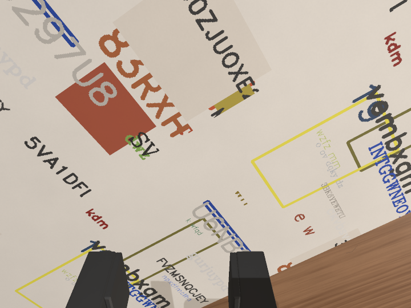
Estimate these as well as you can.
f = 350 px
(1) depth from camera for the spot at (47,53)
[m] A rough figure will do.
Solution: 0.14
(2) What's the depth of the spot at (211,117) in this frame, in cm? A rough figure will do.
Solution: 16
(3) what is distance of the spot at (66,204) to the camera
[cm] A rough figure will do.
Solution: 18
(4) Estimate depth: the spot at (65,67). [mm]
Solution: 144
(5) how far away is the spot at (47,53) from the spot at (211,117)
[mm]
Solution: 73
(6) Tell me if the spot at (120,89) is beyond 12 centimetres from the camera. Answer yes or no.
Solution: Yes
